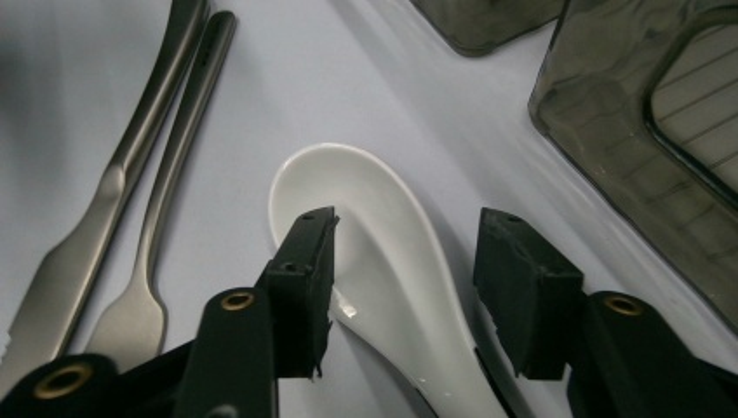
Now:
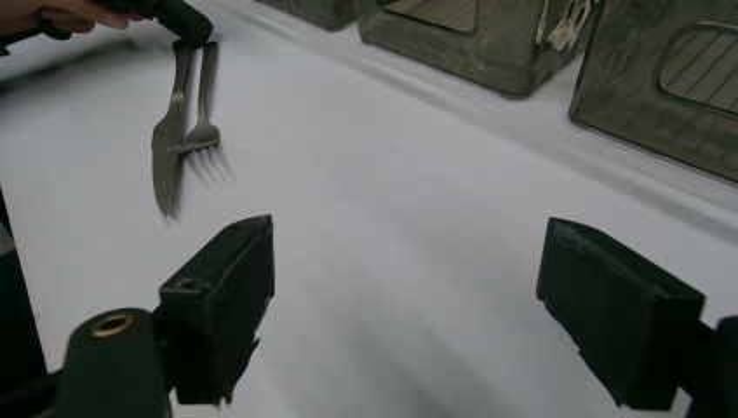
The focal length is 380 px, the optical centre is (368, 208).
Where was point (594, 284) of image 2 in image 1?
on the gripper
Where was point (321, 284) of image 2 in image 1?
out of view
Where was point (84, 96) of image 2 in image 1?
out of view
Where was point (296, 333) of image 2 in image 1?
out of view
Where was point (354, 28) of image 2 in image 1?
[515, 64]
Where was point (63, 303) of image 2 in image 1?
out of view
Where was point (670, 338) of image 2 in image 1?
on the gripper
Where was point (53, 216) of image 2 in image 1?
out of view
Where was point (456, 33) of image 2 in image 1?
out of view
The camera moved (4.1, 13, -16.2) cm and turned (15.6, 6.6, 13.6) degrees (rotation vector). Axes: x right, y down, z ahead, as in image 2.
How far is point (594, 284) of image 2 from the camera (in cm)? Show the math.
In image 1: it moves with the camera, so can't triangulate
Estimated depth ≈ 7.8 cm
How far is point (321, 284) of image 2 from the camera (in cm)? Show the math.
In image 1: out of view, so can't triangulate
Estimated depth ≈ 16.4 cm
